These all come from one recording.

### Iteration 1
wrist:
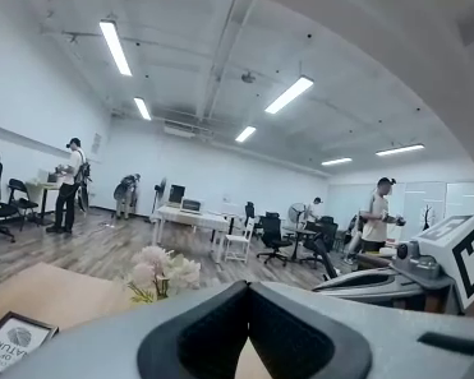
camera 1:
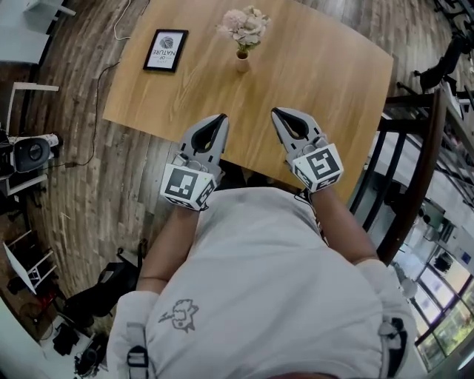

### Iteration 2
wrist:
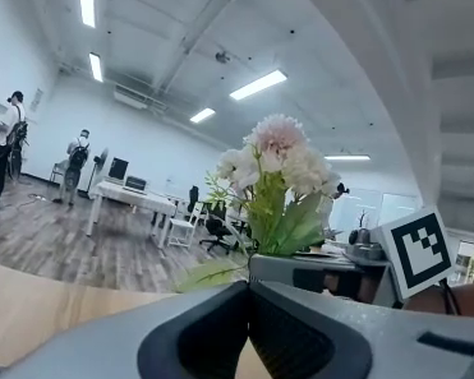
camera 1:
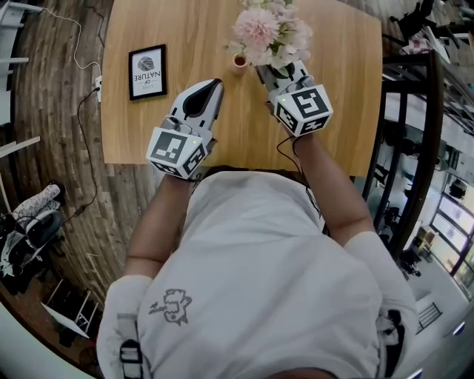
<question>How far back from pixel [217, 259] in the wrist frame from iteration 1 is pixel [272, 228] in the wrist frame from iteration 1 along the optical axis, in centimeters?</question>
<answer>73</answer>
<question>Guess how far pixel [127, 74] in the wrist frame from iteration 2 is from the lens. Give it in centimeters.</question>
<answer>414</answer>
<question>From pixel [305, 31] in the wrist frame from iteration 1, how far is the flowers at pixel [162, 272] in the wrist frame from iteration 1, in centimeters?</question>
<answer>315</answer>
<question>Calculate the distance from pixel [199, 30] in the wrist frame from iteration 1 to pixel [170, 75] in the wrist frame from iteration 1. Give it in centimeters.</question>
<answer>150</answer>
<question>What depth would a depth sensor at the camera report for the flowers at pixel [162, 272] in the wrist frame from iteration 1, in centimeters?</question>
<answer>32</answer>
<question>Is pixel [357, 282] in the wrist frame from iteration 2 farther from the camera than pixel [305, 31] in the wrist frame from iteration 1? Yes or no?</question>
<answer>no</answer>
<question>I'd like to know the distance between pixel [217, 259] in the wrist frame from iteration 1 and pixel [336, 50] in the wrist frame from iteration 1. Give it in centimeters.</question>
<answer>384</answer>
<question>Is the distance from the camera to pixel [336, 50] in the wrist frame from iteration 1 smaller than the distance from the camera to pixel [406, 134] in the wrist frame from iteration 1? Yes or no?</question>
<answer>yes</answer>
